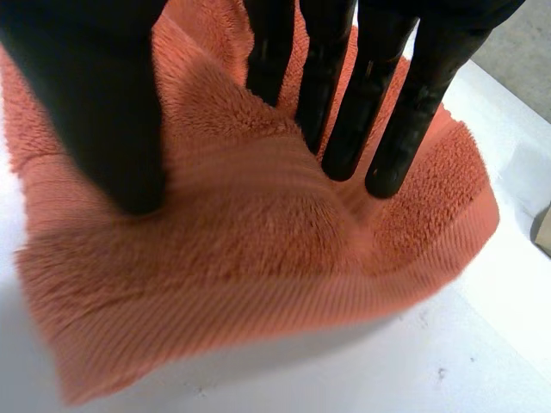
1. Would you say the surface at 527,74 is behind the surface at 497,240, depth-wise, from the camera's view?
Yes
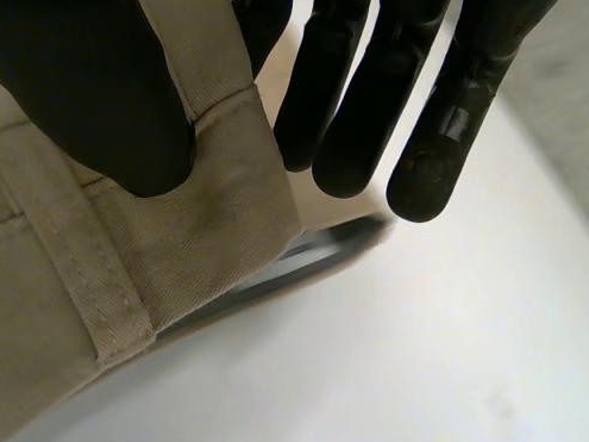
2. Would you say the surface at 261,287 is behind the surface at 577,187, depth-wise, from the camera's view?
No
